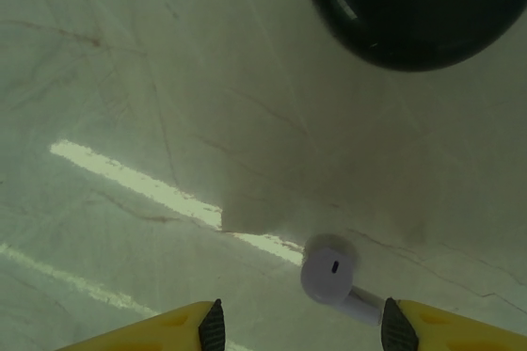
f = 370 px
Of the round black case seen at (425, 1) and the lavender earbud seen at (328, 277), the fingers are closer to the lavender earbud.
